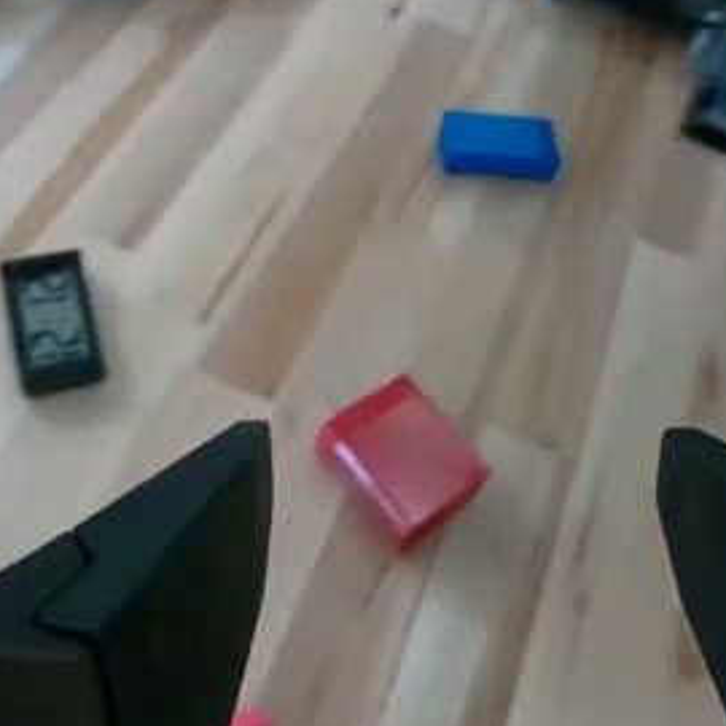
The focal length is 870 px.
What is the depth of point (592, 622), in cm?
34.5
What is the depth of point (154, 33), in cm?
50.3
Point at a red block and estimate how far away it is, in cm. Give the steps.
Position in the image: (401, 461)
Opposite edges: (352, 403), (451, 514)
Apparent size = √((451 - 352)² + (514 - 403)²) = 149 px
Actual size ≈ 5.8 cm
Distance = focal length · actual size / apparent size = 870 · 5.8 / 149 = 33.9 cm
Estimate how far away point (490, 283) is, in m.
0.436
